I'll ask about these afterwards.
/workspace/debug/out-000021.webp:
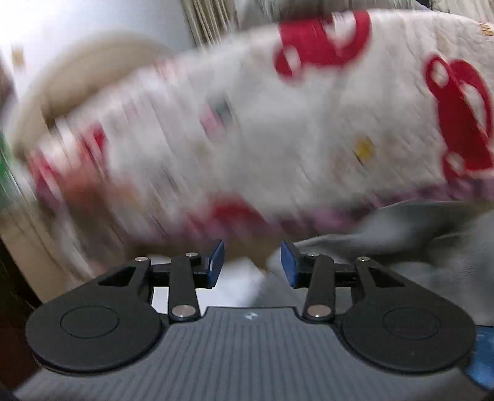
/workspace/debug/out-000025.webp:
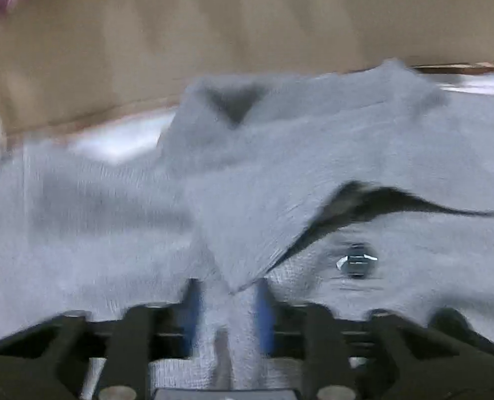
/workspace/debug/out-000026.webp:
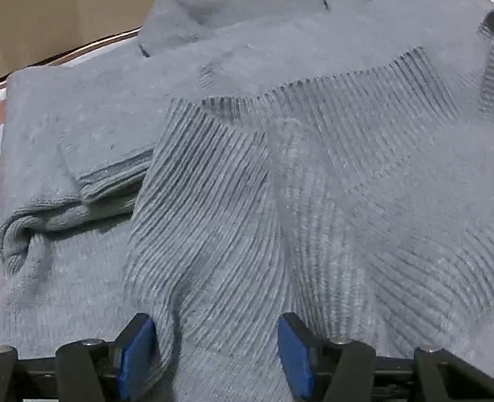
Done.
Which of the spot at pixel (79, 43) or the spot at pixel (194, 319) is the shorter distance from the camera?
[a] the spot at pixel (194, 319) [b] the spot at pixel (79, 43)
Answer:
[a]
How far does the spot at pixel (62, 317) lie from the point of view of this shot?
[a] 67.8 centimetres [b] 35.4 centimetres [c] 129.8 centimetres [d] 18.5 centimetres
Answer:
[d]
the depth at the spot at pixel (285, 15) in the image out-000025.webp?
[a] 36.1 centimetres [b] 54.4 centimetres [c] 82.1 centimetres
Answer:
[a]
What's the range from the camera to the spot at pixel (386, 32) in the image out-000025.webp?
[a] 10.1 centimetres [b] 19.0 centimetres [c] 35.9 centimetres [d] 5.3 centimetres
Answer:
[c]
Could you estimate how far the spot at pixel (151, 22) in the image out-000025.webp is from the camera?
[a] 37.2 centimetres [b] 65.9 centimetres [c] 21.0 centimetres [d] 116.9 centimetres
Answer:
[a]
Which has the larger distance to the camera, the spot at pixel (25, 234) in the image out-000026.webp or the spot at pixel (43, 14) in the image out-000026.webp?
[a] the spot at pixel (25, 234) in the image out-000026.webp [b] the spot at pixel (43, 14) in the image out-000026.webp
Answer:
[b]
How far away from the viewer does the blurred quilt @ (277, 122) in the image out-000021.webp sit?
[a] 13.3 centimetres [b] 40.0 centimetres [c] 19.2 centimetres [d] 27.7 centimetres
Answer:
[b]
